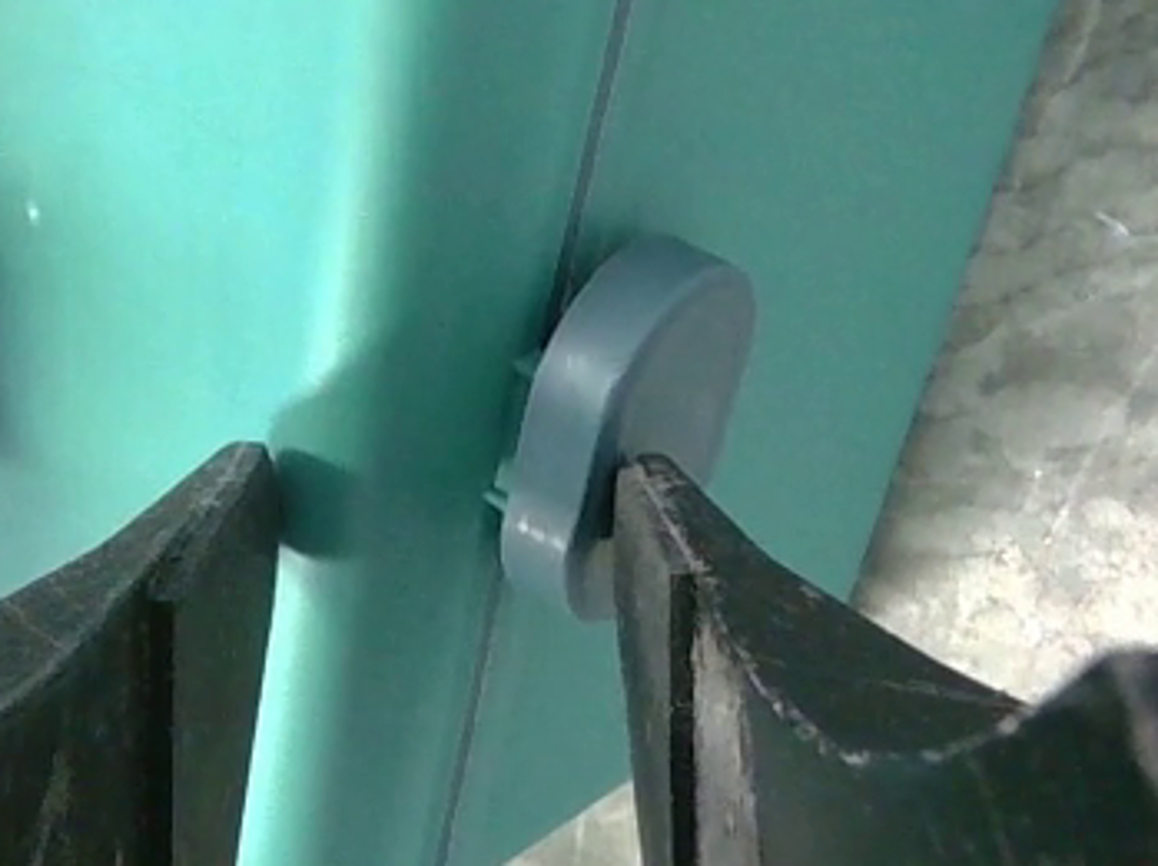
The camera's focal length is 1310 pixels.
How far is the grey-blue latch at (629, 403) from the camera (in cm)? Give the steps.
Physical span: about 4.4 cm
Opposite edges: (544, 596), (698, 251)
Span in pixels = sqrt((698 - 544)^2 + (596 - 251)^2) = 378 px
Distance from the camera = focal length * physical span / span in pixels = 1310 * 4.4 / 378 = 15.2 cm
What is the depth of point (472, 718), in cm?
17.8
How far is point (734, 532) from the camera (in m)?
0.114
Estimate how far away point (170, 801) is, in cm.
10.2
